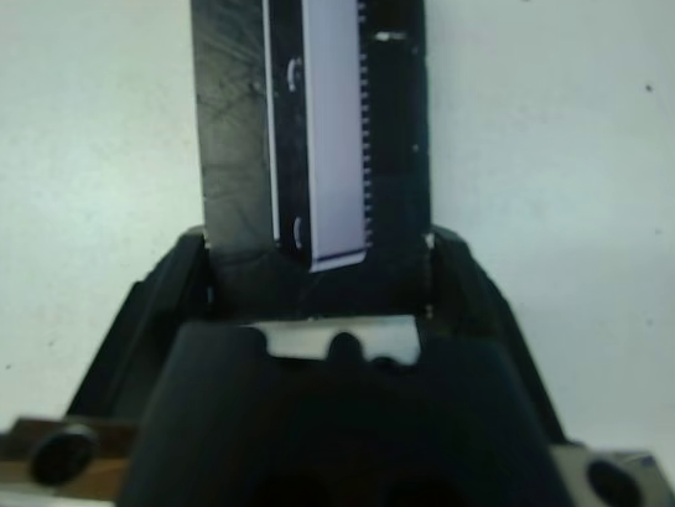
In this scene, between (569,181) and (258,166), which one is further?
(569,181)

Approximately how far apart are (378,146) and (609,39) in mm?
115

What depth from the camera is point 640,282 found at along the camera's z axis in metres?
0.146

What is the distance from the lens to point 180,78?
11.9 cm

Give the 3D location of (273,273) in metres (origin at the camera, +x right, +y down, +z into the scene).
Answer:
(-0.017, 0.005, 0.097)

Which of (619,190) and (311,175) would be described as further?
(619,190)

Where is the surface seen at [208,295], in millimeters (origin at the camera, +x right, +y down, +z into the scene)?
(-34, 11, 96)

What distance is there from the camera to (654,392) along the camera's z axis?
147mm

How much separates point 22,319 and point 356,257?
107mm

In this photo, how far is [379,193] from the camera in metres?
0.100

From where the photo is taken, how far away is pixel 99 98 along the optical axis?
116 mm

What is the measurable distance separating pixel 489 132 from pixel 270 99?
0.269 feet

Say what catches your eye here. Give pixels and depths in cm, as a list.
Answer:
- lid (332,102): 9.9 cm

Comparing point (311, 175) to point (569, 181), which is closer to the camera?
point (311, 175)

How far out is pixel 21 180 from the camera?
0.363 ft

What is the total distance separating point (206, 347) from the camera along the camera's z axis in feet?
0.176

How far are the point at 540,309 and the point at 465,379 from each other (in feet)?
0.333

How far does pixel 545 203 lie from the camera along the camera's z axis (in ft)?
0.456
